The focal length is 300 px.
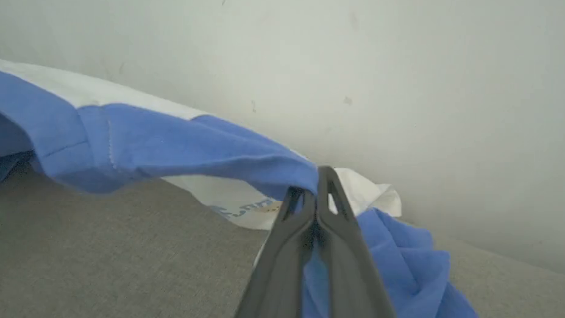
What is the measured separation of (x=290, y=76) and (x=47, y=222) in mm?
259

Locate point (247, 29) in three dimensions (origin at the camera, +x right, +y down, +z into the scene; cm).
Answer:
(-3.9, -14.2, 32.6)

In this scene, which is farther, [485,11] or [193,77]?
[193,77]

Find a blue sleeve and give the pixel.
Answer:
(411, 278)

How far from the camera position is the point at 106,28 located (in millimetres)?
408

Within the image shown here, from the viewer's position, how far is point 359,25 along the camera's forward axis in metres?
0.28

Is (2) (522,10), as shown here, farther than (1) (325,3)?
No

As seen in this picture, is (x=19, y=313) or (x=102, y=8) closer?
(x=19, y=313)

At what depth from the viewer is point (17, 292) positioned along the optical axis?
8.57 inches

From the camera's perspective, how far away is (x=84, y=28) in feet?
1.39

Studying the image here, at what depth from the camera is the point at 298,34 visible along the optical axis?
1.005 feet

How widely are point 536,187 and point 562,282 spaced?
0.12 m

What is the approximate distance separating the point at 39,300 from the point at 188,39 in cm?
28.5

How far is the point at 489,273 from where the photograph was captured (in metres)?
0.24

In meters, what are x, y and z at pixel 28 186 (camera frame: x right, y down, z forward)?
(-0.228, 0.024, 0.294)

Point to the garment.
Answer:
[172,144]

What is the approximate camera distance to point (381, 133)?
0.35 m

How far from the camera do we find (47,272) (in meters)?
0.23

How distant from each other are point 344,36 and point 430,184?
218mm
